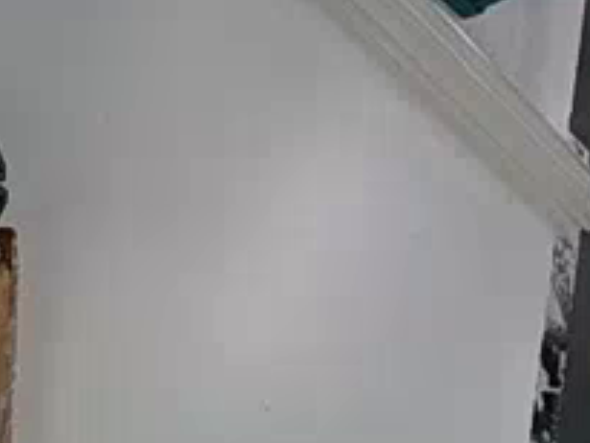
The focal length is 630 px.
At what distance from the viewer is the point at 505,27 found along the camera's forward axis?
482mm

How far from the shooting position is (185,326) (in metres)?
0.26

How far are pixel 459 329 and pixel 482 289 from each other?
3.5 centimetres

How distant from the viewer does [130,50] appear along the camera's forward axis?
257mm

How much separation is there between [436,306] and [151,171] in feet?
0.63

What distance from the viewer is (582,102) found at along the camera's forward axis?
2.33 meters

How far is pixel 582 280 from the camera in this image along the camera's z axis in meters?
2.12

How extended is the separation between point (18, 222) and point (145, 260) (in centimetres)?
5.4

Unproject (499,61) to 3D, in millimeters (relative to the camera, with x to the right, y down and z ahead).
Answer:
(144, -116, 469)

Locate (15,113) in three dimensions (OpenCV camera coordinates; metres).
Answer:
(-0.104, -0.040, 0.219)

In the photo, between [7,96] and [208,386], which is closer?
[7,96]

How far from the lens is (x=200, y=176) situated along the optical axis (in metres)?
0.27

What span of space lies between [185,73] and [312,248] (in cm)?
10.5

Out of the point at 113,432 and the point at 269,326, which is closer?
the point at 113,432

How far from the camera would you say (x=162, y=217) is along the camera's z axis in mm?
257

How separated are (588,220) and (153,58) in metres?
0.34

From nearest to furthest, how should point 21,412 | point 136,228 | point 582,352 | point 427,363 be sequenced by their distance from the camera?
point 21,412 → point 136,228 → point 427,363 → point 582,352

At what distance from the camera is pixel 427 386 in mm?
356

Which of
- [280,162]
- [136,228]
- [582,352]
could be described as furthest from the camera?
[582,352]

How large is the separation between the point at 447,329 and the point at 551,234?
14.3cm

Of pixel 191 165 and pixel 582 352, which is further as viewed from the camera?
pixel 582 352

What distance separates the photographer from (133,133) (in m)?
0.25

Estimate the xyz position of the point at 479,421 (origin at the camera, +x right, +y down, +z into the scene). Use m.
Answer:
(0.102, 0.113, 0.384)
